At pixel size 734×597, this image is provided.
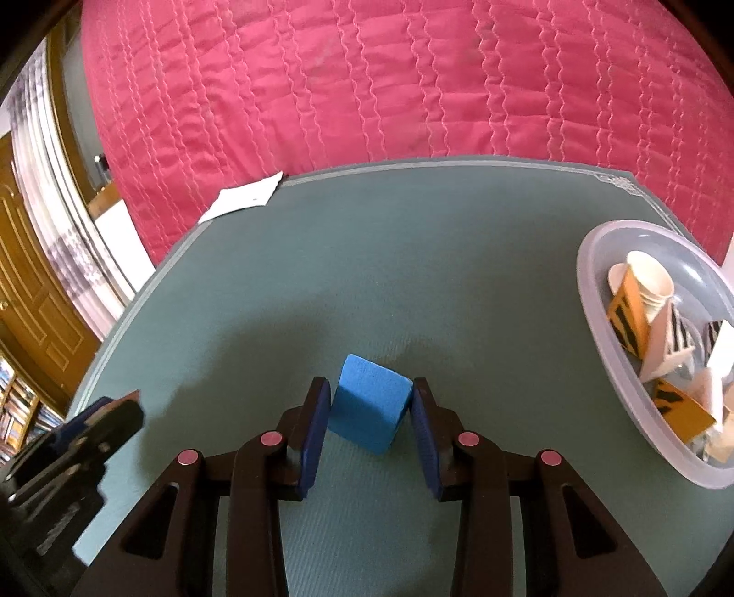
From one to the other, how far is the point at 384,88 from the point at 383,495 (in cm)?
47.1

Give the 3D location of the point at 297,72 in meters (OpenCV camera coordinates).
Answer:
(-0.112, -0.376, 0.318)

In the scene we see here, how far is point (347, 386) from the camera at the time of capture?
0.114 meters

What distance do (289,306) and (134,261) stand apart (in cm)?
170.8

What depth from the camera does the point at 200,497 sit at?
0.172 feet

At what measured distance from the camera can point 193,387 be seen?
0.574 feet

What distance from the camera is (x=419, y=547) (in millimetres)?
90

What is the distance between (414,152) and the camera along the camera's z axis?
1.289 feet

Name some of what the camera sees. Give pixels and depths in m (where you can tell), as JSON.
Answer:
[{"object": "clear plastic bowl", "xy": [597, 294]}, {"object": "white paper sheet", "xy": [243, 198], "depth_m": 0.415}, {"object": "blue block", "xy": [369, 404], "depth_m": 0.110}]

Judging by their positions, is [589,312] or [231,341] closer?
[589,312]

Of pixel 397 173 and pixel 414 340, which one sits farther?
pixel 397 173

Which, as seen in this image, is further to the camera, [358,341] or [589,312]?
[358,341]

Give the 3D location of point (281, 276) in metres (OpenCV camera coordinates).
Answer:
(-0.078, -0.031, 0.245)

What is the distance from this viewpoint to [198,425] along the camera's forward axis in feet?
0.499

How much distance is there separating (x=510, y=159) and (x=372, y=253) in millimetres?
299

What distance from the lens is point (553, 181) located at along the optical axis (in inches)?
11.39

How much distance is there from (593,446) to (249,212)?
459 millimetres

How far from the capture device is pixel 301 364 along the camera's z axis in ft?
0.574
